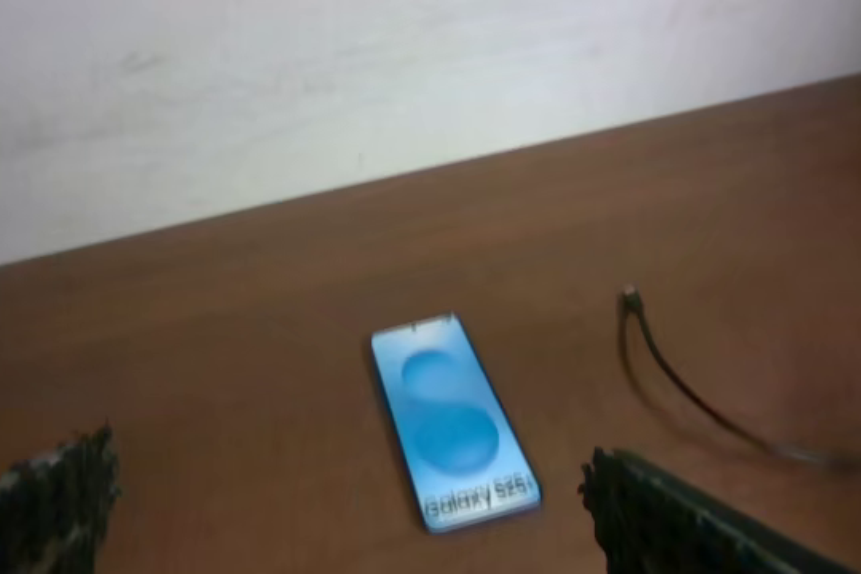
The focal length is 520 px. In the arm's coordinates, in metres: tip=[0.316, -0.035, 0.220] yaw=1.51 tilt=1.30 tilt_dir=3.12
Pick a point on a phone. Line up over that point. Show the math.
Phone: at (455, 418)
Where the gripper would land: below the picture
Error right in the picture: about 0.038 m
Error up in the picture: about 0.156 m
Picture right, in the arm's axes = (cos(yaw), sin(yaw)) = (cos(1.51), sin(1.51)) = (0.061, 0.998)
Picture up, in the arm's axes = (-sin(yaw), cos(yaw)) = (-0.998, 0.061)
Move = error right * picture right + error up * picture up = 0.038 * (0.061, 0.998) + 0.156 * (-0.998, 0.061) = (-0.153, 0.047) m
New position = tip + move = (0.316, -0.035) + (-0.153, 0.047) = (0.163, 0.012) m
Distance to move = sqrt((-0.153)^2 + 0.047^2) = 0.160 m
Lined up before the move (within 0.02 m)? 0.160 >= 0.02, so no
